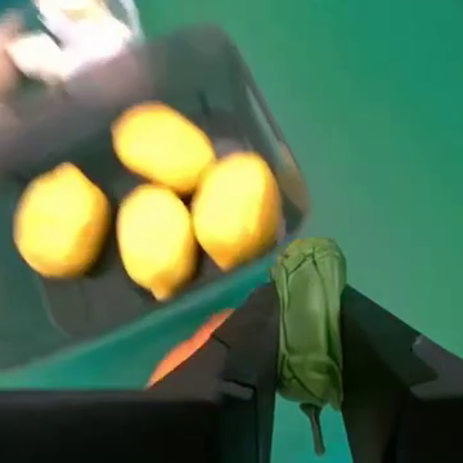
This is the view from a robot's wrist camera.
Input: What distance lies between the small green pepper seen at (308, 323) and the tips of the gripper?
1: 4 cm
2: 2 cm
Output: 2
